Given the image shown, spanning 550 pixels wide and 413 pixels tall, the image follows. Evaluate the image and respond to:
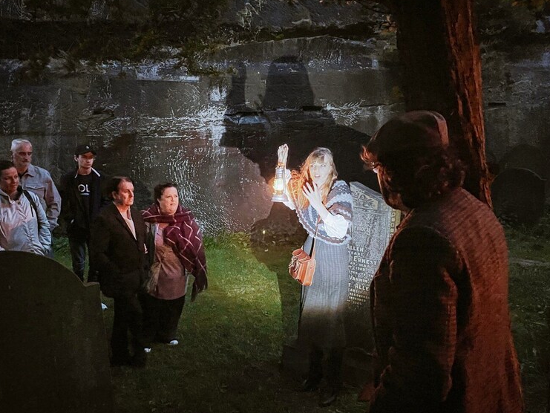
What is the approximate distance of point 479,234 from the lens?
1832 mm

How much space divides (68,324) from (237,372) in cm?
210

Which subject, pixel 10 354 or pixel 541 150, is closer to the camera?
pixel 10 354

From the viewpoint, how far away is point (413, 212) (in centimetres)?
188

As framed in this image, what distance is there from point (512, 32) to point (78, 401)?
1060 cm

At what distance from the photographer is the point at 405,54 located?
280cm

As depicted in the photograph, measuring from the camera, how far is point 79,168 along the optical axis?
6.30 meters

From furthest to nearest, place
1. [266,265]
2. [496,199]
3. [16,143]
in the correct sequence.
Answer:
[496,199] > [266,265] > [16,143]

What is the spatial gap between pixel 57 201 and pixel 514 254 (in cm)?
727

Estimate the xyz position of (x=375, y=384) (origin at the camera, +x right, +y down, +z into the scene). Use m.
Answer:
(0.43, 0.75, 2.11)

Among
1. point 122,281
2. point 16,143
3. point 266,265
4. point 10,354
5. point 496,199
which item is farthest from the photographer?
point 496,199

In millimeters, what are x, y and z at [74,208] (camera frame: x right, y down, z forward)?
(-2538, 23, 6278)

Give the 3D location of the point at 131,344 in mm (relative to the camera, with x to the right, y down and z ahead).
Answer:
(-1610, 1539, 5548)

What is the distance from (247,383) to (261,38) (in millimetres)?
6913

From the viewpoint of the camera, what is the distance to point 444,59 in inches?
105

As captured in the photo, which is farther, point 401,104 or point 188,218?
point 401,104

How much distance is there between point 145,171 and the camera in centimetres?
925

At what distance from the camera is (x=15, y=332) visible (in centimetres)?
326

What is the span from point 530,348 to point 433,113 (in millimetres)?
4127

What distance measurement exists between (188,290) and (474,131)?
5.67 m

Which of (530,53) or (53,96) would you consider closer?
(53,96)

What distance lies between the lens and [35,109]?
871cm

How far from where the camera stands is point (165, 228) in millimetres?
5160
